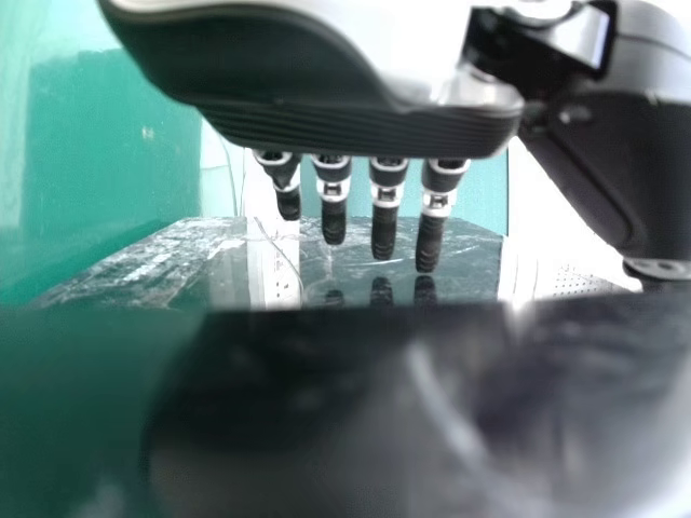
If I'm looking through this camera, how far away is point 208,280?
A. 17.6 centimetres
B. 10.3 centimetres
A. 17.6 centimetres
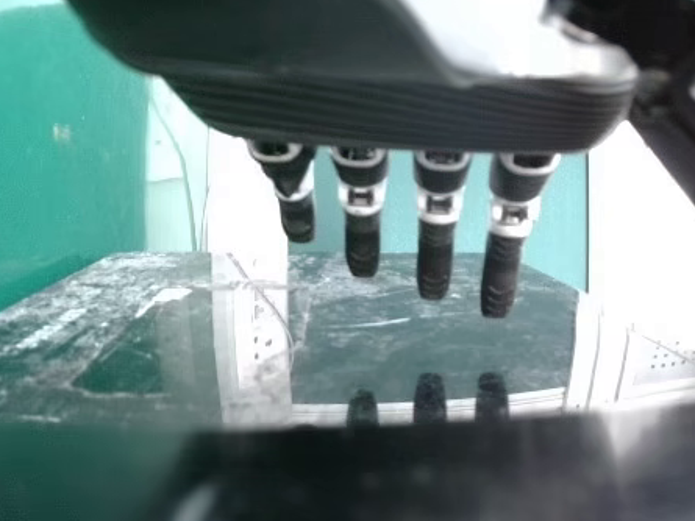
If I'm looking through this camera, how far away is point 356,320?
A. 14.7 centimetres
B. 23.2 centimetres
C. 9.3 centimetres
B. 23.2 centimetres
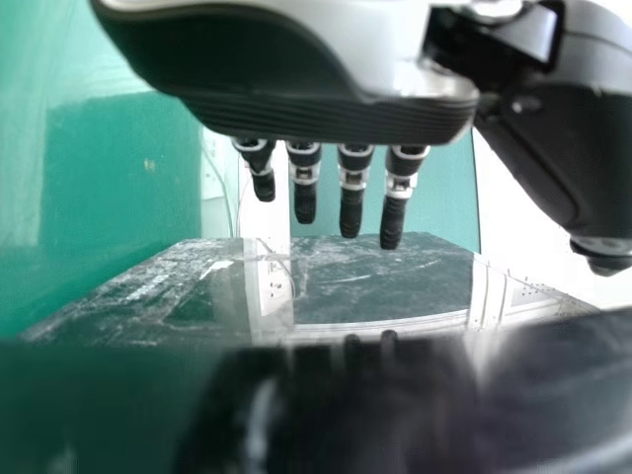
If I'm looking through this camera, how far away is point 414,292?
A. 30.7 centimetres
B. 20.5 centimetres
B. 20.5 centimetres
